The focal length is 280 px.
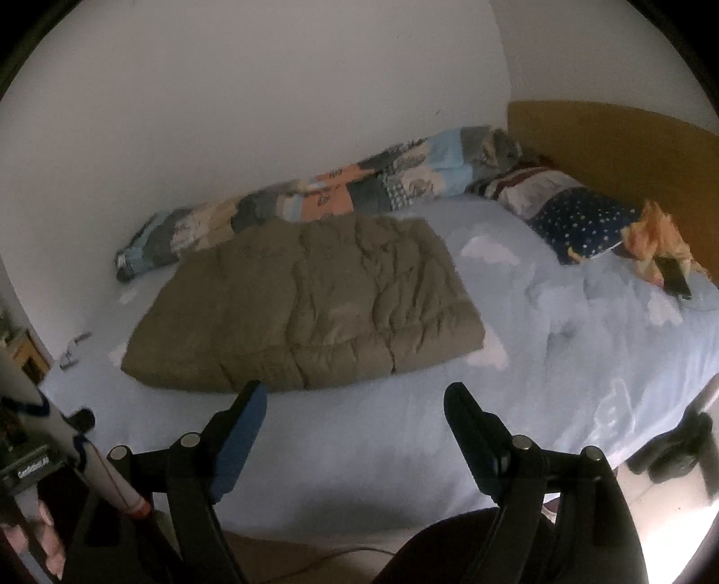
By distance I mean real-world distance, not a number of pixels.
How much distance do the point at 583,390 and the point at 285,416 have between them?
14.28 inches

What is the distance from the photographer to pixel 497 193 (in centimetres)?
80.6

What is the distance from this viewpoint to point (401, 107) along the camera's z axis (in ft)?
3.466

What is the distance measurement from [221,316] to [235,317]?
2.6cm

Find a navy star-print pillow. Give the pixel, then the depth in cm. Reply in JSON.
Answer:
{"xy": [579, 224], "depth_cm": 47.4}

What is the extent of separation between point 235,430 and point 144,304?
32.46 inches

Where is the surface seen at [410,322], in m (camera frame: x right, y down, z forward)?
(0.060, 0.014, 0.288)

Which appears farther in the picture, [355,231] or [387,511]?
[355,231]

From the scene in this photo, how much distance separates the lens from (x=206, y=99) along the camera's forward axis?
93.6 cm

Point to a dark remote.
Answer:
(674,278)

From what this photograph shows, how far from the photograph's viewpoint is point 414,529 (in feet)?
0.627

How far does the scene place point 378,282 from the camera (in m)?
0.346

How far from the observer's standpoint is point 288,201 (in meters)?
0.872

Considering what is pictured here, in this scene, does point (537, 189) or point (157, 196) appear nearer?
point (537, 189)

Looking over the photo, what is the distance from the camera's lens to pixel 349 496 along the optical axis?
0.731ft

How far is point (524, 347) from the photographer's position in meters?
0.310

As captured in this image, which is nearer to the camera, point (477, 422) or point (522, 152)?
point (477, 422)

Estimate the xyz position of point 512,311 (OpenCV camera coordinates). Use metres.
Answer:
(0.239, 0.003, 0.368)

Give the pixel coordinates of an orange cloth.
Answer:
[661,242]

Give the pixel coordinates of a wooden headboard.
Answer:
(629, 148)

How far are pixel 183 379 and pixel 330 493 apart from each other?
23.6 cm
